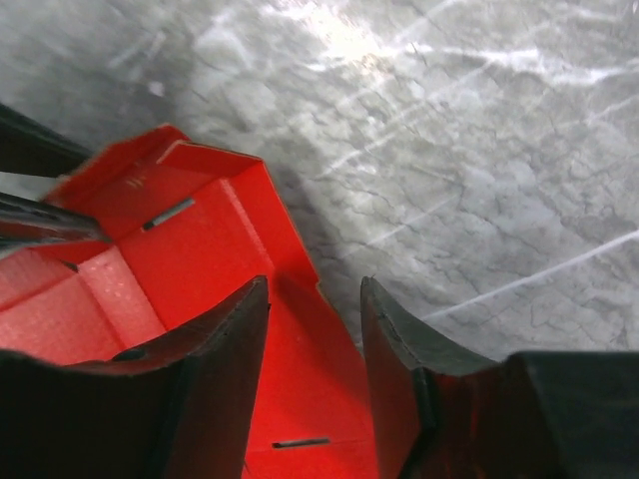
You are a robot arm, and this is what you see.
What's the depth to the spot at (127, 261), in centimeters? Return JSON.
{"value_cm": 17.9}
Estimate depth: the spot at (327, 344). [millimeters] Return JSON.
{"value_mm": 169}
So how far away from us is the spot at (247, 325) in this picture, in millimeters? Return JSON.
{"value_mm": 110}
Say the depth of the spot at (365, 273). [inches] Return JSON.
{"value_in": 6.5}
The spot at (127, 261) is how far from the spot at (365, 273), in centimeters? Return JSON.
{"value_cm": 10.9}
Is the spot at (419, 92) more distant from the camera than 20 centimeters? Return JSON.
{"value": false}
